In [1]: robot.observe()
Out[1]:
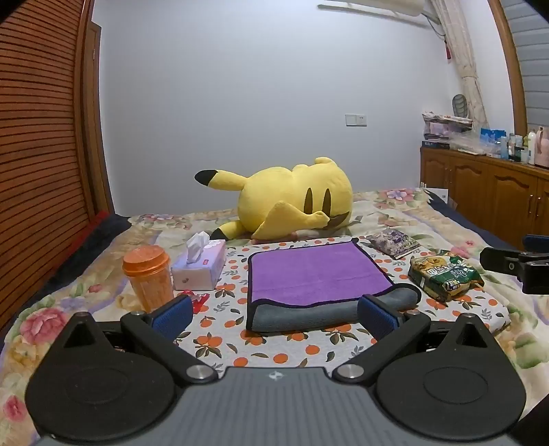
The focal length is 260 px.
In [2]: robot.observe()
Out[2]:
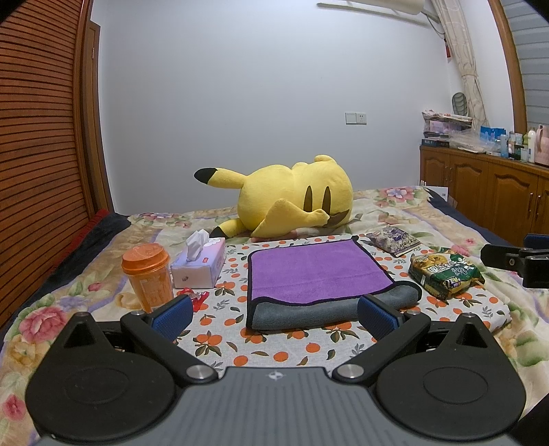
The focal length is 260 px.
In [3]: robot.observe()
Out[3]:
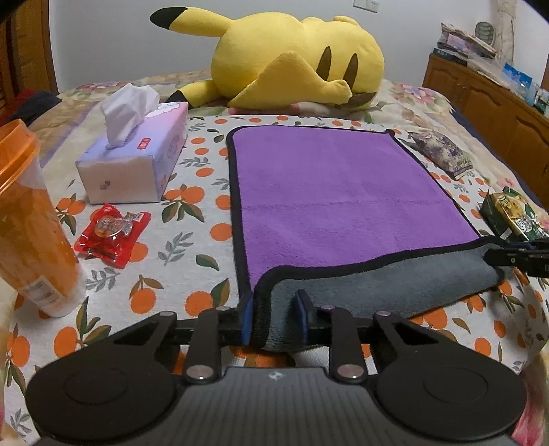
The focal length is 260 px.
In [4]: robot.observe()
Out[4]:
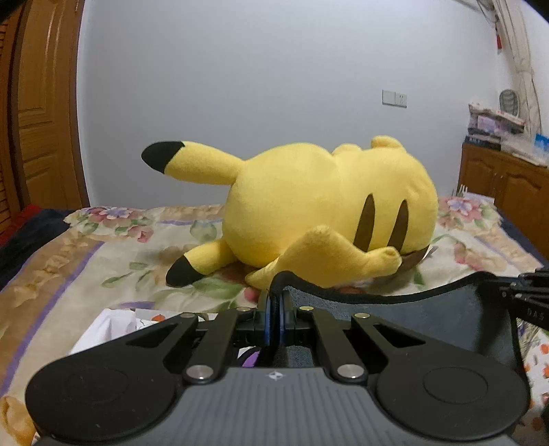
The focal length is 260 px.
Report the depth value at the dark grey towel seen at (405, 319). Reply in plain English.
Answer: Maybe 20.1 centimeters.
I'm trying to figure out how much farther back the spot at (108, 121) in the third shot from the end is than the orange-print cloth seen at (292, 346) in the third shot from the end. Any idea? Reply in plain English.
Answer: Approximately 119.4 centimeters.
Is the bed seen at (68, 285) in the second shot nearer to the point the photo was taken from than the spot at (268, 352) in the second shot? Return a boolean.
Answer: False
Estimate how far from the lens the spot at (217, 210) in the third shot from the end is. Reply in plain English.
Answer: That's 115.0 centimeters.
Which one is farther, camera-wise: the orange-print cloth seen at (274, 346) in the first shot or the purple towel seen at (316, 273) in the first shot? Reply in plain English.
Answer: I'd go with the purple towel.
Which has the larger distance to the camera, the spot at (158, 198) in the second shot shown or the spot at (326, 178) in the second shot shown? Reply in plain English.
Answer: The spot at (158, 198) in the second shot shown, I'd say.
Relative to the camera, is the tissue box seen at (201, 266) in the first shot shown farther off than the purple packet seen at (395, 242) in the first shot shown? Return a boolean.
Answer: False
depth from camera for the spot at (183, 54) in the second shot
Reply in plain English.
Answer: 143.7 centimeters or so.
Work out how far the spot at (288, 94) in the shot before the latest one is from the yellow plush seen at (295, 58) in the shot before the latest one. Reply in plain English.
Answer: I'd say 7.6 centimeters.
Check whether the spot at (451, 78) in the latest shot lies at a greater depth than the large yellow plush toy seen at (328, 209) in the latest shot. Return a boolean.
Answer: True
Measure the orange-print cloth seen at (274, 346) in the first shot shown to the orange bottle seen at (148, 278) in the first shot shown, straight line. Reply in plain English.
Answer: It's about 21.7 centimeters.
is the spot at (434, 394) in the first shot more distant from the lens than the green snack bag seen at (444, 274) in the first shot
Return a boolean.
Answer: False
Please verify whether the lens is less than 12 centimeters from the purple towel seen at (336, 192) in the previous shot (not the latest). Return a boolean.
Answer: False
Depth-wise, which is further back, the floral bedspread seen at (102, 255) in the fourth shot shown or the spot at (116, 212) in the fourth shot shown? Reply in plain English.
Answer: My answer is the spot at (116, 212) in the fourth shot shown.
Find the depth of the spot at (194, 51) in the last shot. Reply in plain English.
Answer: Maybe 108.4 centimeters.
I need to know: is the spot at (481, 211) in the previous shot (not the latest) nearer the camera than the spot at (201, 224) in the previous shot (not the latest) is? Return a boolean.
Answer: False
